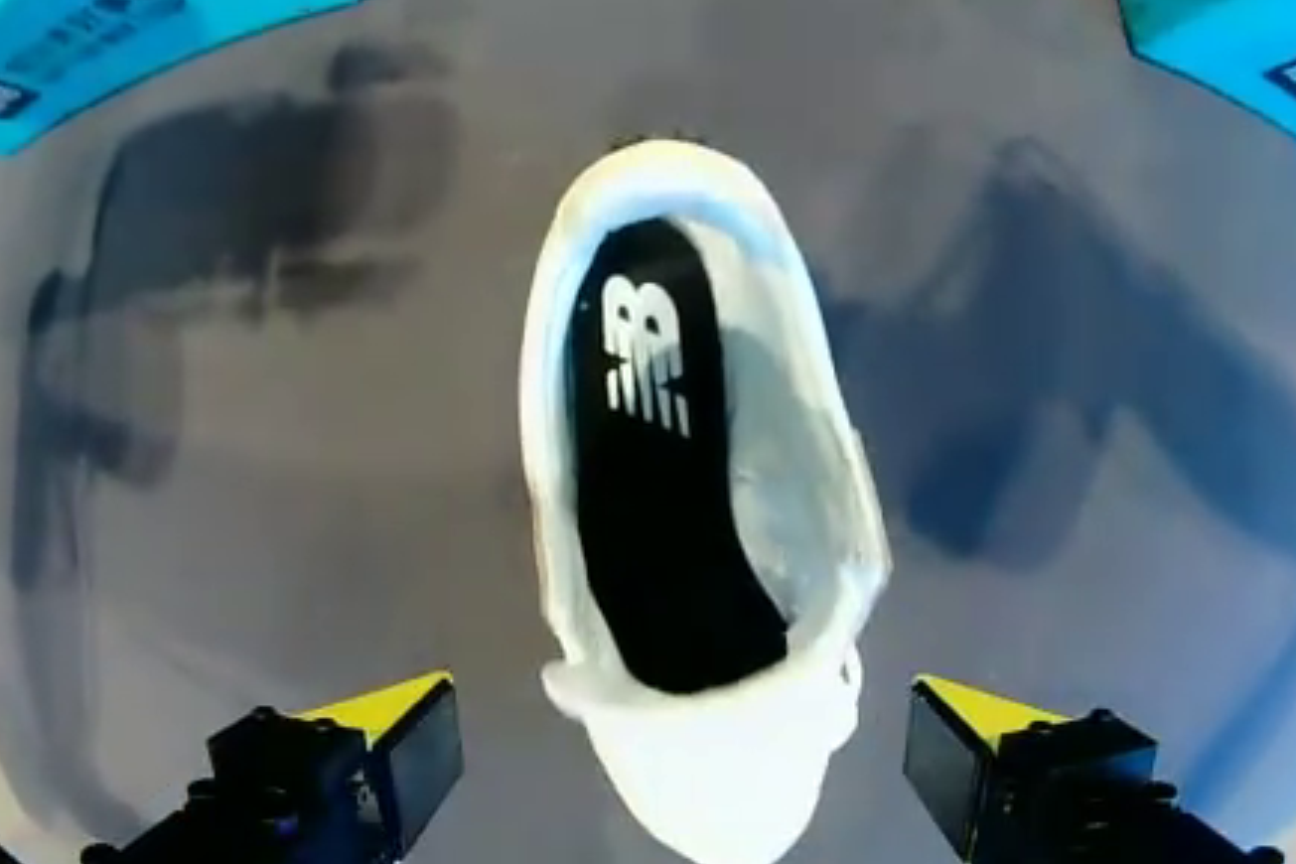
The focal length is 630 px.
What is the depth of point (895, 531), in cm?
26.8
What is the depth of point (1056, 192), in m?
0.244
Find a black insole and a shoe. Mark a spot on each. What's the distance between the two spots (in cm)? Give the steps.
Black insole: at (692, 618), depth ≈ 23.2 cm
Shoe: at (707, 516), depth ≈ 22.7 cm
Difference across the image ≈ 4.0 cm
Depth difference = 23.2 - 22.7 = 0.5 cm
Total distance = √(difference across the image² + depth difference²) = √(4.0² + 0.5²) = 4.0 cm
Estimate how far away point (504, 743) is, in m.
0.280
